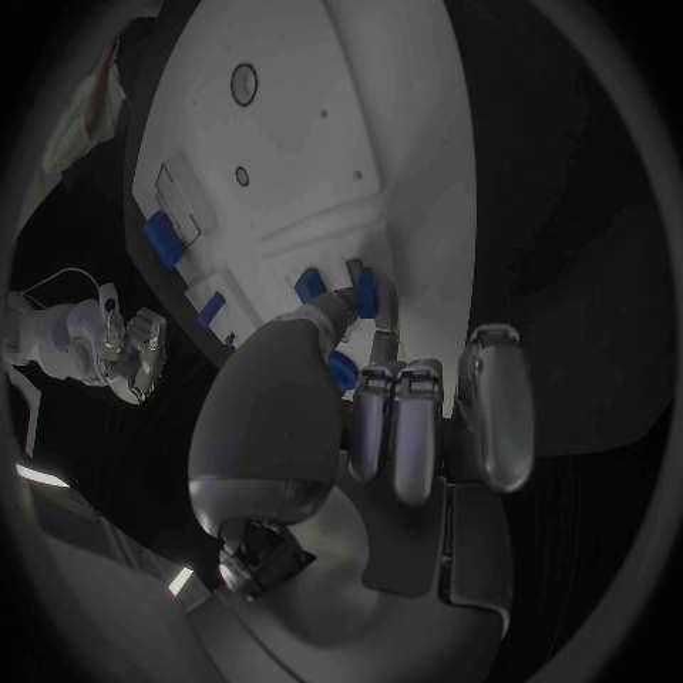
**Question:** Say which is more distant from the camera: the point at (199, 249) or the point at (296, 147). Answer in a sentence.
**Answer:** Of the point at (199, 249) and the point at (296, 147), the one farther from the camera is the point at (199, 249).

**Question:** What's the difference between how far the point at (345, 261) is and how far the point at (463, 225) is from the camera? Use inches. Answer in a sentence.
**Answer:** Taking the point at (463, 225) as the reference, the point at (345, 261) is farther away by 1.4 in.

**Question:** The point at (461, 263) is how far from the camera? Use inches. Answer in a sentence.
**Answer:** The depth of the point at (461, 263) is 4.0 in.

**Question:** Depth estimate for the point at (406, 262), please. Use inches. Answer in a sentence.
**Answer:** In this image, the depth of the point at (406, 262) is roughly 4.6 in.

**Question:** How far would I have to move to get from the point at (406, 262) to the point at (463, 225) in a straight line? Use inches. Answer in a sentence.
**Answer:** A string stretched from the point at (406, 262) to the point at (463, 225) would measure 1.6 in.

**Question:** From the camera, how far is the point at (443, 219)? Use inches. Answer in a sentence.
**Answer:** The range from the camera to the point at (443, 219) is 3.6 in.

